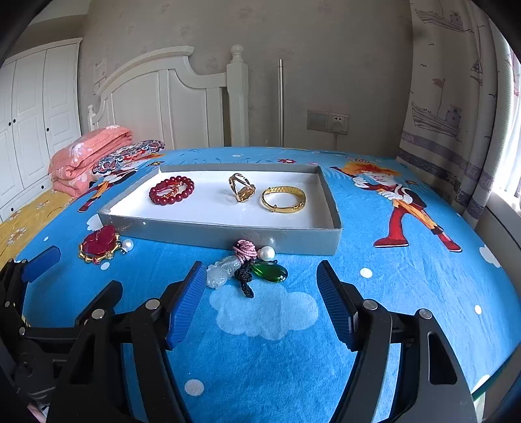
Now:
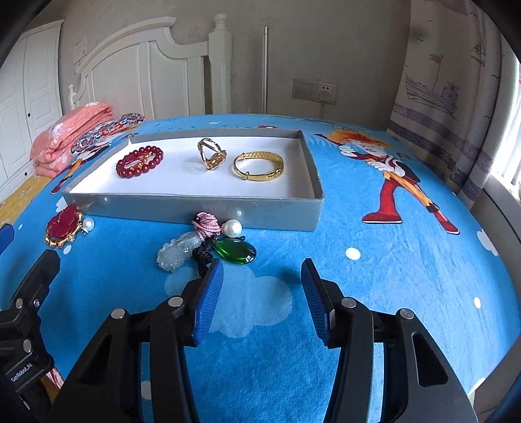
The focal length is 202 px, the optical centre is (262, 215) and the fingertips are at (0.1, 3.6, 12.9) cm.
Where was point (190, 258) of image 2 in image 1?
[232, 277]
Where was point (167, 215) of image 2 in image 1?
[208, 241]
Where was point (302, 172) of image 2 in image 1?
[322, 204]
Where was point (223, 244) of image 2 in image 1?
[259, 266]
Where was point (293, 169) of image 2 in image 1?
[313, 202]
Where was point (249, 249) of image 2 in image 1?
[281, 270]
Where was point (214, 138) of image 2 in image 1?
[242, 173]
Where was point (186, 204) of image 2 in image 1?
[227, 232]
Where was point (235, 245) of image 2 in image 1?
[269, 267]
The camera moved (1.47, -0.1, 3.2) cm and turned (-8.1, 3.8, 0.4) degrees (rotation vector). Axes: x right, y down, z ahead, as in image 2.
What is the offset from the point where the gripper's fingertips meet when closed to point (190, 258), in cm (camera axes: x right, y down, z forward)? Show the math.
In image 1: (232, 277)
Lens distortion: too large to triangulate
Depth ≈ 13.8 cm
Right of the camera ≈ -5.2 cm
Down from the camera ≈ 3.2 cm
From the fingertips = (right, down, depth) - fingertips = (-5.2, 3.2, 13.8) - (0.1, 3.6, 12.9) = (-5.3, -0.4, 0.9) cm
Is that point where the fingertips would close? no
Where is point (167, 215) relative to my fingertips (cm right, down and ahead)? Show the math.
In image 1: (208, 241)
Lens distortion: too large to triangulate
Depth ≈ 15.8 cm
Right of the camera ≈ -8.1 cm
Down from the camera ≈ 0.1 cm
From the fingertips = (right, down, depth) - fingertips = (-8.1, 0.1, 15.8) - (0.1, 3.6, 12.9) = (-8.2, -3.5, 2.9) cm
Is that point where the fingertips would close? no
